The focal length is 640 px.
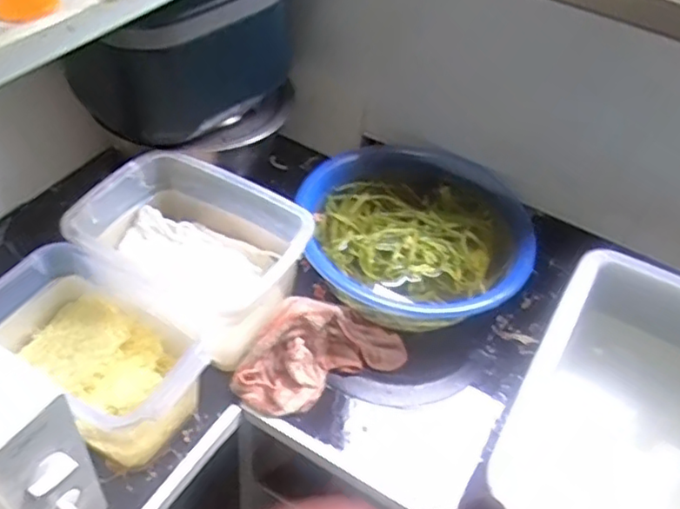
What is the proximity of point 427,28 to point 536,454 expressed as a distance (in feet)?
1.922

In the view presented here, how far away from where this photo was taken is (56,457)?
1.671 feet

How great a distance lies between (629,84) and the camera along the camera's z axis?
74.0 centimetres

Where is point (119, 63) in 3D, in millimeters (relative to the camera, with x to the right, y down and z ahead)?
(-247, -214, 720)

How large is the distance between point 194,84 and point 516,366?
0.525 metres

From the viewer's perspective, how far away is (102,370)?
663mm

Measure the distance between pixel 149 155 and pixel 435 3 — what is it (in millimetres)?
412

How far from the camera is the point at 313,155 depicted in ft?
3.515

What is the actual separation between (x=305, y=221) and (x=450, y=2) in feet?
1.111

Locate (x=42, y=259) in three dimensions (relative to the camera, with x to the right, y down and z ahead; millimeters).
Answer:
(-318, 5, 687)

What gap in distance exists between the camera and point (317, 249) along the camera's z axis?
30.84 inches

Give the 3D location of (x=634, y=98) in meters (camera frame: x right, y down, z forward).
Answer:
(0.346, -0.184, 0.756)

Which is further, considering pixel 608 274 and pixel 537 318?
pixel 537 318

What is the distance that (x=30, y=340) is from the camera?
704mm

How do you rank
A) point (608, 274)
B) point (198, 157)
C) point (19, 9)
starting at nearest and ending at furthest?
point (19, 9) → point (608, 274) → point (198, 157)

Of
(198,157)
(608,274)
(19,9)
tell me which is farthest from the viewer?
(198,157)

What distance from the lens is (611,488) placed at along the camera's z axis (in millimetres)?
806

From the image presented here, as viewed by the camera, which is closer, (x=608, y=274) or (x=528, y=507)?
(x=608, y=274)

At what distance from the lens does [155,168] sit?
0.809m

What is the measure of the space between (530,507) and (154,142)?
2.219ft

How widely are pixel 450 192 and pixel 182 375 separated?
47.4cm

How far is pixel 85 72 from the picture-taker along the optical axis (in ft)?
2.477
